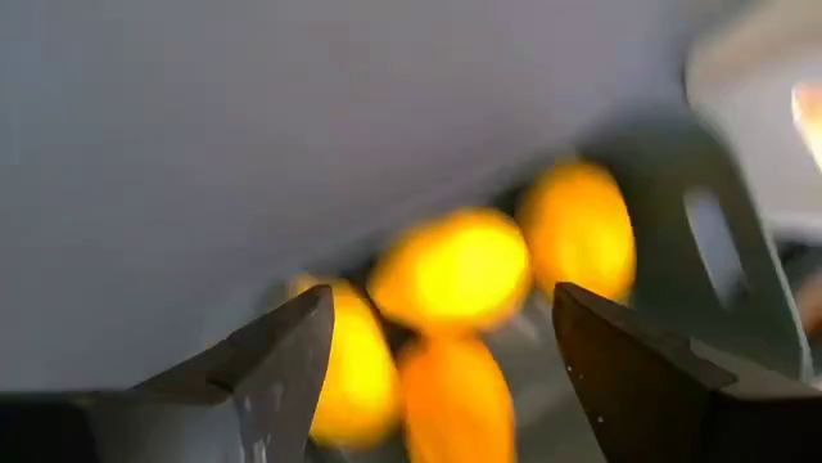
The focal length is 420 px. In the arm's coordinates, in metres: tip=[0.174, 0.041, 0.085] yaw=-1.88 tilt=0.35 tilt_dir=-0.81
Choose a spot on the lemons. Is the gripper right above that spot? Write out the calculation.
Lemons: pixel (448, 269)
Going straight down, the gripper lands at: (411, 269)
Offset right in the image ~ 0.015 m
Offset up in the image ~ 0.000 m
Image right, in the arm's axes = (cos(yaw), sin(yaw)) = (cos(-1.88), sin(-1.88)) = (-0.304, -0.953)
Image up, in the arm's axes = (-sin(yaw), cos(yaw)) = (0.953, -0.304)
Move = offset right * image right + offset up * image up = 0.015 * (-0.304, -0.953) + 0.000 * (0.953, -0.304) = (-0.005, -0.014) m
Target = tip + move = (0.174, 0.041) + (-0.005, -0.014) = (0.169, 0.027) m
Distance to move = sqrt((-0.005)**2 + (-0.014)**2) = 0.015 m
Lined up (within 0.02 m)? 0.015 < 0.02, so yes
